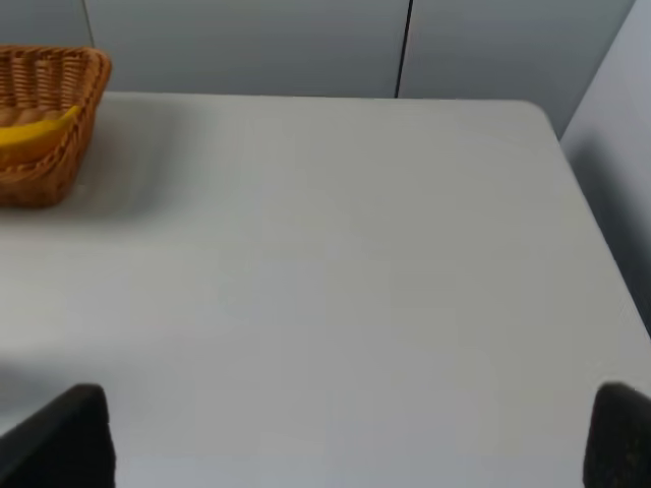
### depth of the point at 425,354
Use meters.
It's roughly 0.474m from the lens.

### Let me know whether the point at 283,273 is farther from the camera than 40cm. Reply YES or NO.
YES

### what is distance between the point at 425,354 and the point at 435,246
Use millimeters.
I'd say 116mm.

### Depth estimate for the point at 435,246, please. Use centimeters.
Close to 55.4cm.

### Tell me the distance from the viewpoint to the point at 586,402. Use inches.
Approximately 17.9in.

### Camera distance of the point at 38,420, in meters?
It's roughly 0.102m from the lens.

